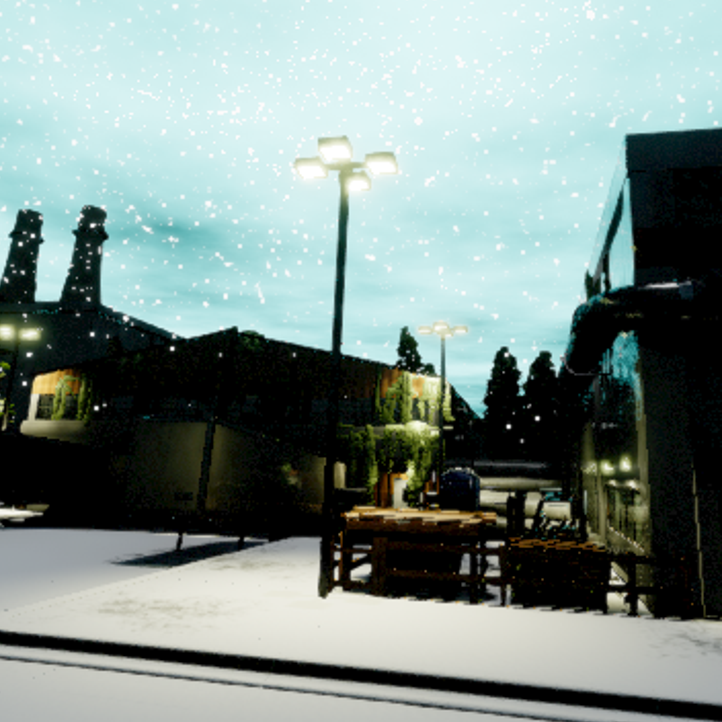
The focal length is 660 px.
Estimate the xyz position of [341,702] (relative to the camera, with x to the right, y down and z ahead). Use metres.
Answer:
(-0.22, 4.25, 8.67)

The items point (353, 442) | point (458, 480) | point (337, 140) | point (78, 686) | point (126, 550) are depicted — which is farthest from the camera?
point (353, 442)

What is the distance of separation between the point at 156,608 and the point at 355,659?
4.82 m

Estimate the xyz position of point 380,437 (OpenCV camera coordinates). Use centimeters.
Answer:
(107, 372, 3372)

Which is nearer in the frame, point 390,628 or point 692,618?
point 390,628

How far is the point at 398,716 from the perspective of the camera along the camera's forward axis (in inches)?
324

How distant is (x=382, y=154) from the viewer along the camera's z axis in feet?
49.6

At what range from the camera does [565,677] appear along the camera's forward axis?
29.6ft

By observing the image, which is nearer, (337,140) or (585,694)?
(585,694)

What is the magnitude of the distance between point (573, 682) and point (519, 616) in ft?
13.6

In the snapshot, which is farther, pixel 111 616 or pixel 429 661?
pixel 111 616

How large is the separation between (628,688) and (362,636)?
411cm

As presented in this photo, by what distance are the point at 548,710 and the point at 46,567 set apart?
49.4 feet

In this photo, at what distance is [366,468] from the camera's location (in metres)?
33.6

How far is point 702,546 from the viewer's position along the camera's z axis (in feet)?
46.3

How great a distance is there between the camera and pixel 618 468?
20.6 m

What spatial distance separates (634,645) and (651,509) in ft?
13.5

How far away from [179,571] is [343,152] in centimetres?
1098

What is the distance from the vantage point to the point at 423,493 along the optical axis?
3273 centimetres

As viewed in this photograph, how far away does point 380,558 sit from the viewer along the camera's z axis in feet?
47.4

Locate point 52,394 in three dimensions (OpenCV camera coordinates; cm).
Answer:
(-1789, 174, 3921)

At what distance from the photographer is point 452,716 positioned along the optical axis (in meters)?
8.27

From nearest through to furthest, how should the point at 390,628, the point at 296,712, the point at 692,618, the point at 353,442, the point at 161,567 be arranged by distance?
the point at 296,712
the point at 390,628
the point at 692,618
the point at 161,567
the point at 353,442
